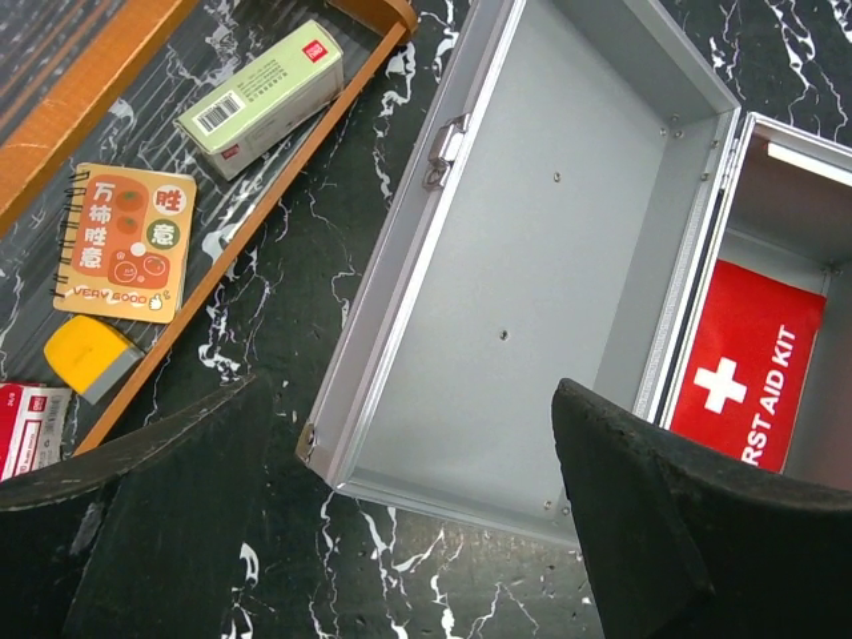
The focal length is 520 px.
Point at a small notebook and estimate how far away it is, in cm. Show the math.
Position in the image: (125, 240)
Endpoints: (114, 317), (133, 170)
Apparent span = sqrt((133 - 114)^2 + (317 - 170)^2) = 148 px
Real span: about 10.5 cm
Distance = focal length * real span / apparent span = 520 * 10.5 / 148 = 36.9 cm
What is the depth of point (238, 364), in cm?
36.9
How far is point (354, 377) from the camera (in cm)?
18.4
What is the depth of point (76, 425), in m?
0.35
